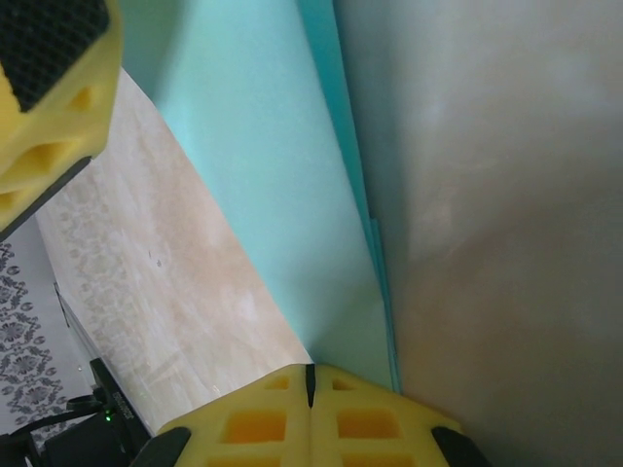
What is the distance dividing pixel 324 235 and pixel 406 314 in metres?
0.021

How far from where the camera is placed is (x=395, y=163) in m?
0.061

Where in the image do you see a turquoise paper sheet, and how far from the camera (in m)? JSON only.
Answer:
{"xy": [282, 195], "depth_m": 0.079}

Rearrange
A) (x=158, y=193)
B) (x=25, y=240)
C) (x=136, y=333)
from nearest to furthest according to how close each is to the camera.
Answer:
(x=158, y=193), (x=136, y=333), (x=25, y=240)

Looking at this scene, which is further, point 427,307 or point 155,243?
point 155,243

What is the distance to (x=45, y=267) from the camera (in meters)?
0.559

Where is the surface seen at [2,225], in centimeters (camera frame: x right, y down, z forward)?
(-5.4, -0.2, 6.7)

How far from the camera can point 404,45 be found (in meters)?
0.054

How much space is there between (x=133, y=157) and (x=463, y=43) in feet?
0.450

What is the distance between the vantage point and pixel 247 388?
0.077m

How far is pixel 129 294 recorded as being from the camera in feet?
0.737

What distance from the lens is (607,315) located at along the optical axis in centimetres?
4.5

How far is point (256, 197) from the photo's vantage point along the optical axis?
85 mm

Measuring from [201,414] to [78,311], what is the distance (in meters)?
0.455

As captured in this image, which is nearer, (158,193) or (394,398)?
(394,398)

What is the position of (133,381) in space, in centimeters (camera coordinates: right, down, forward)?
(-14.2, 11.6, 30.4)

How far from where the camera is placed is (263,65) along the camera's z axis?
6.8 cm

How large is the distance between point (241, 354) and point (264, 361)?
14 mm
